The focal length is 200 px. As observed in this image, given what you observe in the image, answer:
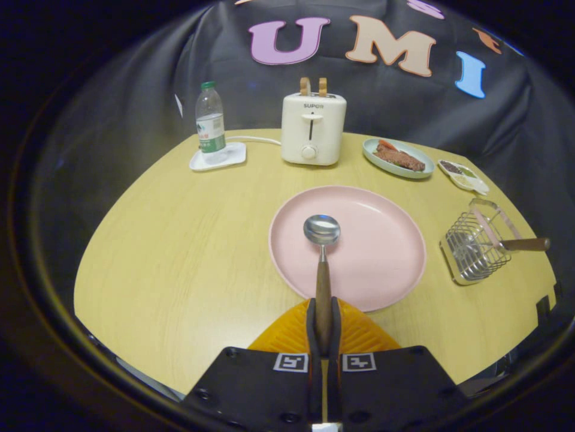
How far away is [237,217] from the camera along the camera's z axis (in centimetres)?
29.8

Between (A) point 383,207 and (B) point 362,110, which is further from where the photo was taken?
(B) point 362,110

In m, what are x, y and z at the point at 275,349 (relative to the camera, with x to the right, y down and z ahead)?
(-0.010, 0.075, 0.076)

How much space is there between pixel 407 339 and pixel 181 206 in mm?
407

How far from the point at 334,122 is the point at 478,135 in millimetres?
827

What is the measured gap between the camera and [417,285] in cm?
19.3

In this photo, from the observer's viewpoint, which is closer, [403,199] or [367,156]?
[403,199]

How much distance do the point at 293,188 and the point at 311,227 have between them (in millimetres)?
144

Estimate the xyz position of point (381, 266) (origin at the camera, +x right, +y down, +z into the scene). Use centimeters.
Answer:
(11.5, 7.3, 21.7)

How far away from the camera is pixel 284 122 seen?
1.149ft

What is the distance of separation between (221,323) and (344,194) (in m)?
0.274

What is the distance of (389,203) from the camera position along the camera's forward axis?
27.7cm

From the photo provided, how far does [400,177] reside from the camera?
39.6 centimetres

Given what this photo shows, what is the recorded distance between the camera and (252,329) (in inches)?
6.70

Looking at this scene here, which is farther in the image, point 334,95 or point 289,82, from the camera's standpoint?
point 289,82

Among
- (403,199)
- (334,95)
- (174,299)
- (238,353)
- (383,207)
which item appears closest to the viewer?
(238,353)

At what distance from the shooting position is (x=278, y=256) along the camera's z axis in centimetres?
22.7

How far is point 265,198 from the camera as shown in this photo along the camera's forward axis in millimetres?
331

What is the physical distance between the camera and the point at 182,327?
0.540 ft

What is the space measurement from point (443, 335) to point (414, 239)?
0.158 meters

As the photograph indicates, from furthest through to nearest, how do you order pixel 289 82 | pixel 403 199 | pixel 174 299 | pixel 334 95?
pixel 289 82 > pixel 334 95 > pixel 403 199 > pixel 174 299

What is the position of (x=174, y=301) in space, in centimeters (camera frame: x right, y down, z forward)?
(-14.6, 11.4, 19.0)

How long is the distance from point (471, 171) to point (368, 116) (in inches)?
18.28
